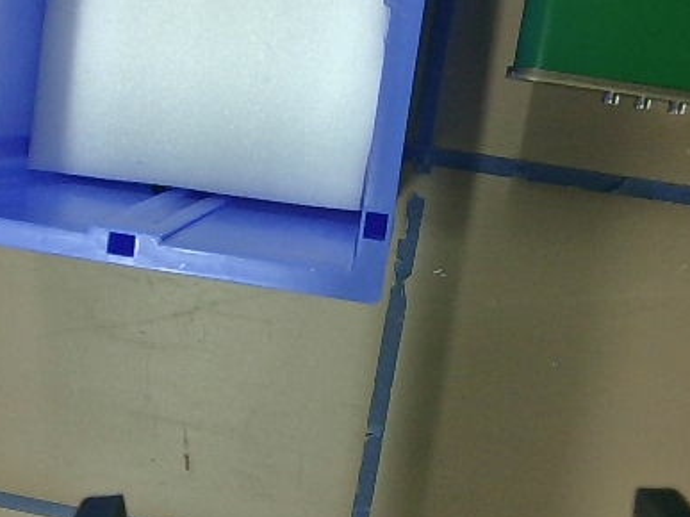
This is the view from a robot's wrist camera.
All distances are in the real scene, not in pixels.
Query: How far off is pixel 569,141 from pixel 646,234? Use a full sentence.
Result: Between pixel 646,234 and pixel 569,141, the distance is 6.3 centimetres.
Query: So how far is pixel 25,139 from pixel 608,344? Use a full sentence.
Result: The distance separating pixel 25,139 and pixel 608,344 is roughly 32.2 centimetres.
Query: Say the depth of pixel 25,139. Use a full sentence.
Result: Pixel 25,139 has a depth from the camera of 41.0 centimetres.
Query: What is the depth value of pixel 608,344? Use a full sentence.
Result: Measured from the camera, pixel 608,344 is 44.7 centimetres away.
